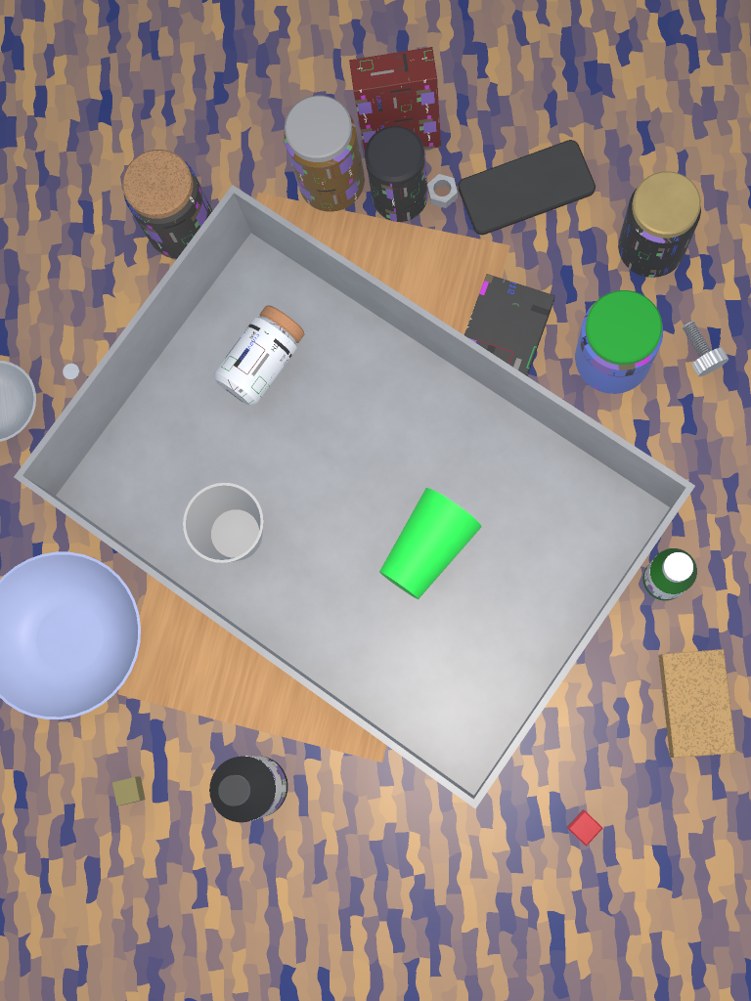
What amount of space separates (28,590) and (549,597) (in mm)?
586

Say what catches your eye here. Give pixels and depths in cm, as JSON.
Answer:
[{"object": "jar", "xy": [325, 152], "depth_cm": 146.2}, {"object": "cube", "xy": [585, 827], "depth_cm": 143.2}]

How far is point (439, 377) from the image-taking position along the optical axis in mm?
1558

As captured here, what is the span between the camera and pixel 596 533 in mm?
1512

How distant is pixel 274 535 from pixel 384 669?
0.197 meters

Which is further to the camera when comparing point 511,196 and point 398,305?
point 511,196

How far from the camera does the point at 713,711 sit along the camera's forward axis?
1.439 m

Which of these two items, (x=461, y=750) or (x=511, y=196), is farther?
(x=511, y=196)

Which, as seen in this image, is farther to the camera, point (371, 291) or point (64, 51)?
point (64, 51)

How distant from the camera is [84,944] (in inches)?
58.01

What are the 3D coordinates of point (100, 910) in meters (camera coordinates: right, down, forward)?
(-0.301, 0.449, 1.479)

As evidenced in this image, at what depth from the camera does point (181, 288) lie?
152.5 cm

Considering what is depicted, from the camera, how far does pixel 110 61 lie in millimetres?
1665

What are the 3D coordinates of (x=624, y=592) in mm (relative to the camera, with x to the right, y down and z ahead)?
(276, 103, 1501)

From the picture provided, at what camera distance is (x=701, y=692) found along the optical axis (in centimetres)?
144.4

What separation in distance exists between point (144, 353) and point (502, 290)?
1.365 feet

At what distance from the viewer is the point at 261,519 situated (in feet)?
4.793

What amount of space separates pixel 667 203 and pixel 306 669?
0.640 meters
